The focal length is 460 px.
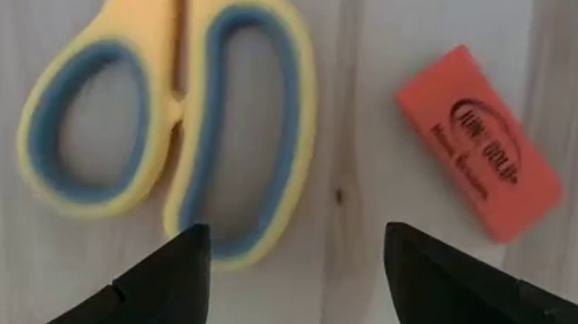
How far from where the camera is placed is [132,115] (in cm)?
11.9

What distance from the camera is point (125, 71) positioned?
11.7 centimetres

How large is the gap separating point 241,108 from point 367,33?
0.037 meters

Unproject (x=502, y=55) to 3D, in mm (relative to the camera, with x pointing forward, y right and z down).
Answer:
(120, 54, -27)

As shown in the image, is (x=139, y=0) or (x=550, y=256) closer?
(x=139, y=0)

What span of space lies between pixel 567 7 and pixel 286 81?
0.073 m

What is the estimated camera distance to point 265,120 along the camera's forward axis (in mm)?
120

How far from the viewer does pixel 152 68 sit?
4.23 inches

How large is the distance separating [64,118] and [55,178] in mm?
17

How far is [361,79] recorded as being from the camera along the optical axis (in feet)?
0.393

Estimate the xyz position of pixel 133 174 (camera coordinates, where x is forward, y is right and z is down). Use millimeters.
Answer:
(112, -39, 3)

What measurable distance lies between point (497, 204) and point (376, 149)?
0.106 ft

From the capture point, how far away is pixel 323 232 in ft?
0.411

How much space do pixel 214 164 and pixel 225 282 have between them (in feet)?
0.109

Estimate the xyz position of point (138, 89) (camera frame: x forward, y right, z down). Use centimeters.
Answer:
(11.1, -3.8, -1.8)

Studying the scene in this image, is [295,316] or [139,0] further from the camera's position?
[295,316]

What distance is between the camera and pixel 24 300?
0.125 m

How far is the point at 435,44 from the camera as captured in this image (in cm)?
11.9

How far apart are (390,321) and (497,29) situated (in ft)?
0.270

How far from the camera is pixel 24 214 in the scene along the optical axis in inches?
4.79
